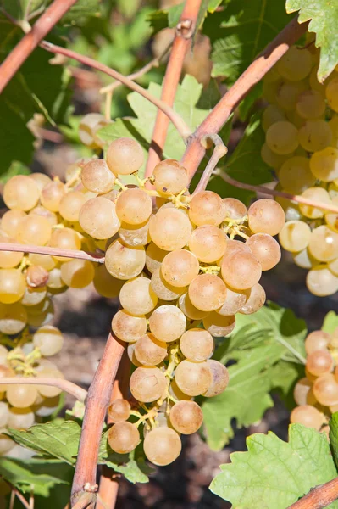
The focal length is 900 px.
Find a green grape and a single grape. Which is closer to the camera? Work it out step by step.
Green grape: pixel (282, 137), depth ~ 41.0 cm
Single grape: pixel (170, 229), depth ~ 31.2 cm
Compare the depths: 31.2 < 41.0
Answer: single grape
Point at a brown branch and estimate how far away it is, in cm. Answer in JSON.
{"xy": [96, 416], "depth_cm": 33.0}
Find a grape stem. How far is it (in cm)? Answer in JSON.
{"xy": [241, 92], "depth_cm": 36.2}
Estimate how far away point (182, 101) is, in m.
0.446
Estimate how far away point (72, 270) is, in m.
0.379
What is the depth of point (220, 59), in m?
0.446
